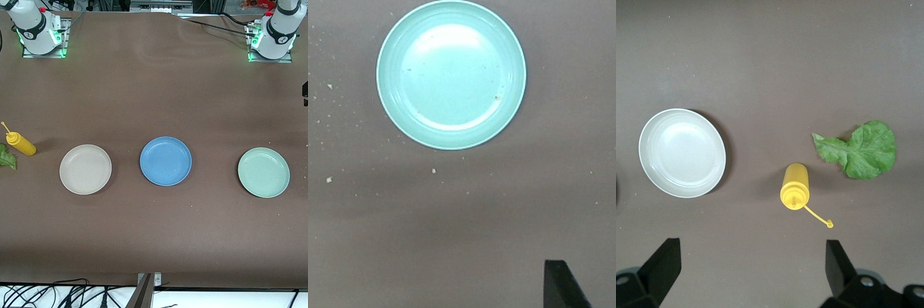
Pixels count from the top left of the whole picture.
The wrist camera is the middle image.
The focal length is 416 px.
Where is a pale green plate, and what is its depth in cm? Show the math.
Location: (451, 75)
Endpoints: (376, 75), (526, 75)
Apparent size = 526 - 376 = 150 px
True size: about 20.0 cm
Depth = focal length * true size / apparent size = 416 * 20.0 / 150 = 55.5 cm
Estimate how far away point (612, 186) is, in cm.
58.7
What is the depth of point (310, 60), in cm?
57.2
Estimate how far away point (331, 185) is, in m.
0.595
